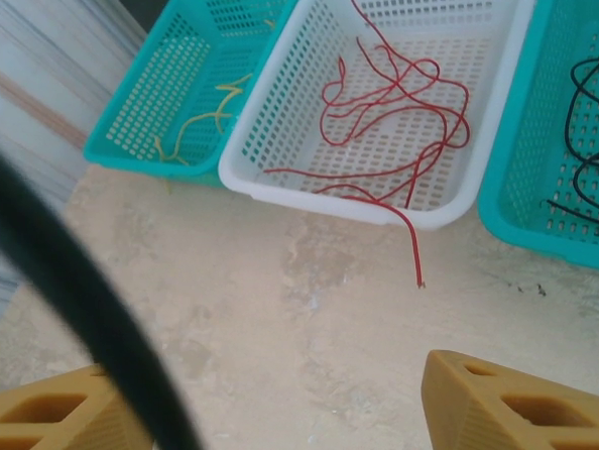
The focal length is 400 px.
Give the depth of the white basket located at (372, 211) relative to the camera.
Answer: In this image, the depth of the white basket located at (372, 211) is roughly 33.4 cm.
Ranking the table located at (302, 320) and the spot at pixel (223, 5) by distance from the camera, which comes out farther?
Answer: Out of the table located at (302, 320) and the spot at pixel (223, 5), the one further from the camera is the spot at pixel (223, 5).
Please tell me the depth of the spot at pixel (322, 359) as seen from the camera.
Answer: From the lens, the spot at pixel (322, 359) is about 40.7 cm away.
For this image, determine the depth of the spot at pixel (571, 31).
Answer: The camera depth at the spot at pixel (571, 31) is 41.4 cm.
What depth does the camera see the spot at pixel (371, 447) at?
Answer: Relative to the camera, the spot at pixel (371, 447) sits at a depth of 35.6 cm.
